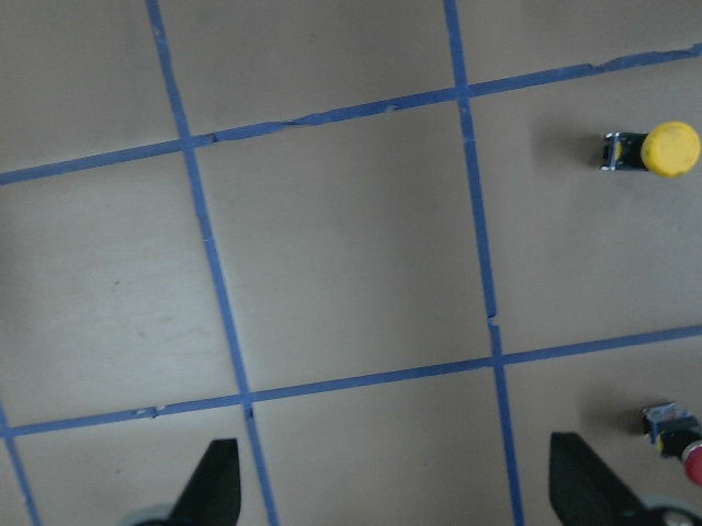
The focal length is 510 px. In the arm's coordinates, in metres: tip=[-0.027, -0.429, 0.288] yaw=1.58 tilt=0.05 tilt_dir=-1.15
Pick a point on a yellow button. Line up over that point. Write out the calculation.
Yellow button: pixel (671, 147)
Going straight down, the gripper lands at: (383, 288)
Offset right in the picture ≈ 0.200 m
Offset up in the picture ≈ 0.110 m
Picture right, in the arm's axes = (cos(yaw), sin(yaw)) = (cos(1.58), sin(1.58)) = (-0.009, 1.000)
Picture up, in the arm's axes = (-sin(yaw), cos(yaw)) = (-1.000, -0.009)
Move = offset right × picture right + offset up × picture up = 0.200 × (-0.009, 1.000) + 0.110 × (-1.000, -0.009) = (-0.112, 0.199) m
Target = tip + move = (-0.027, -0.429) + (-0.112, 0.199) = (-0.139, -0.230) m
Distance to move = √((-0.112)² + 0.199²) = 0.228 m
Lined up already (within 0.02 m)? 0.228 ≥ 0.02, so no
